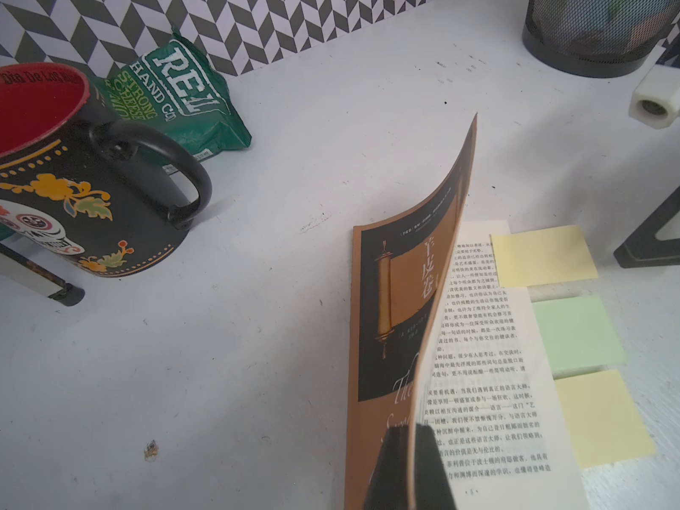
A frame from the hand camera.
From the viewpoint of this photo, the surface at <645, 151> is 0.28 m away.
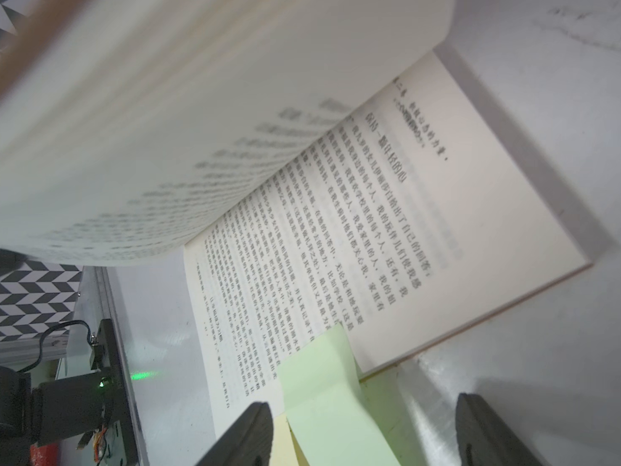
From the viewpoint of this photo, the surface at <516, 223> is 0.09 m away.
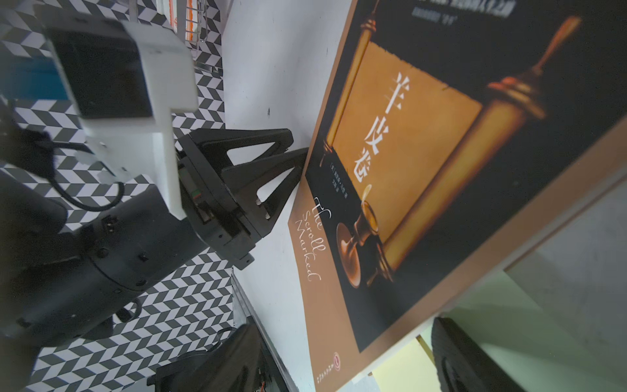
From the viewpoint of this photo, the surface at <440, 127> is 0.08 m away.
